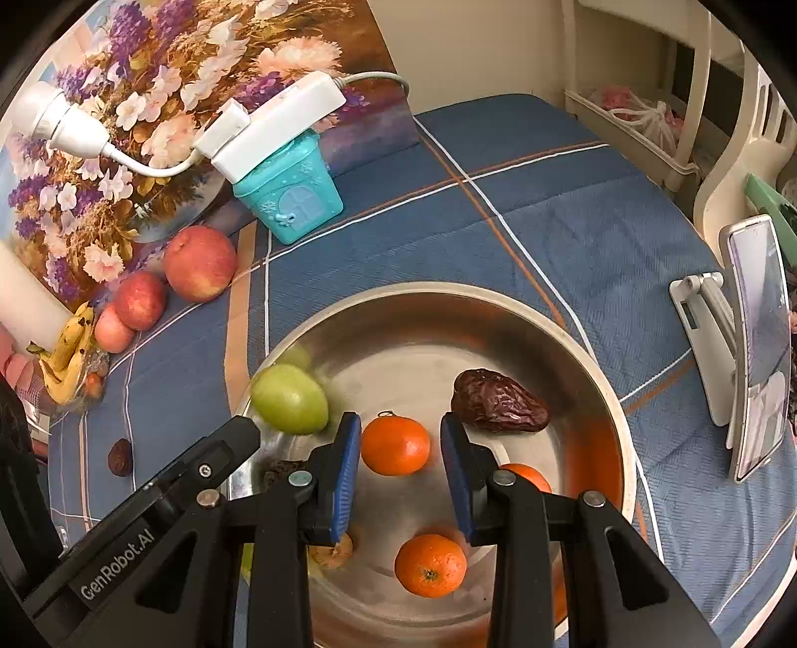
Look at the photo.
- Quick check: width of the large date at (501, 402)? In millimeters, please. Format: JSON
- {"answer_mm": 28}
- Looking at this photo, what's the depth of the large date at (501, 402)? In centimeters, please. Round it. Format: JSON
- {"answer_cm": 14}
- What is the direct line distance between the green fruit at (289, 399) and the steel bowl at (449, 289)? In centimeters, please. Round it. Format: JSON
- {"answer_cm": 10}
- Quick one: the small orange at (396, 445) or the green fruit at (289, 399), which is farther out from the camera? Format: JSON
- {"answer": "green fruit"}
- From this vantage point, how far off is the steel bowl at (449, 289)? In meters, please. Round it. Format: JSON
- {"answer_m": 0.16}
